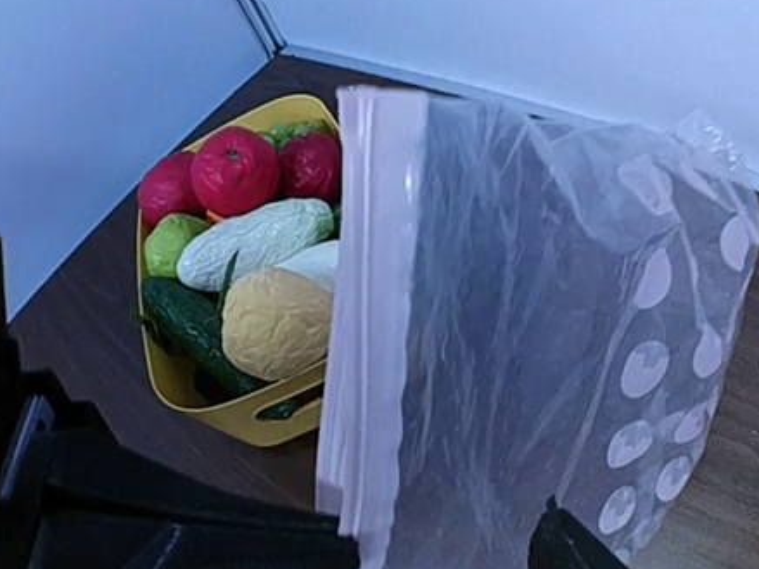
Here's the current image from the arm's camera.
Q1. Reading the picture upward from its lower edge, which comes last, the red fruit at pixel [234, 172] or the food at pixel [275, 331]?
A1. the red fruit

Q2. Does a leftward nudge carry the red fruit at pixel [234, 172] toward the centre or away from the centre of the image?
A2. away from the centre

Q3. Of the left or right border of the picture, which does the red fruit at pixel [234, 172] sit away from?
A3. right

